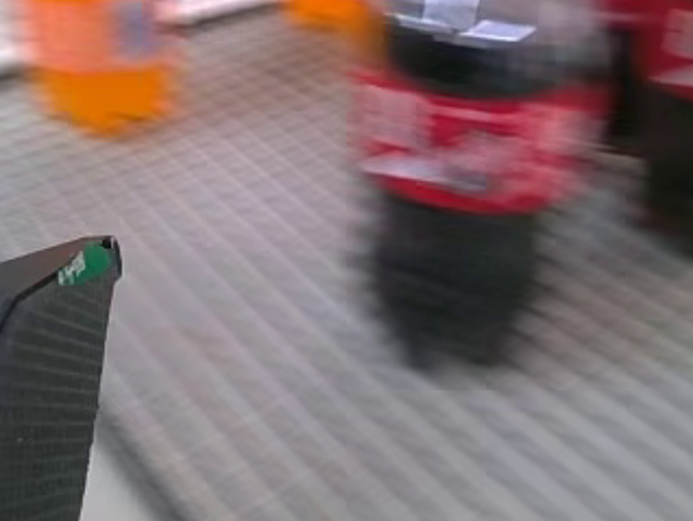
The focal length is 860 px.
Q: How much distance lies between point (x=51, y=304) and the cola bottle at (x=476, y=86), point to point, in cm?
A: 15.3 cm
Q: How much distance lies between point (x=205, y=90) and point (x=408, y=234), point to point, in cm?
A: 21.4 cm
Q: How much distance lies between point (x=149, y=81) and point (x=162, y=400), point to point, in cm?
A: 14.8 cm
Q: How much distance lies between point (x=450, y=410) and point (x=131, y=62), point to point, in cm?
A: 19.0 cm
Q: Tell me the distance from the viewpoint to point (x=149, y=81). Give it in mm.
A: 353 mm
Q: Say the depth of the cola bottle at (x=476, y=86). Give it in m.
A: 0.214 m
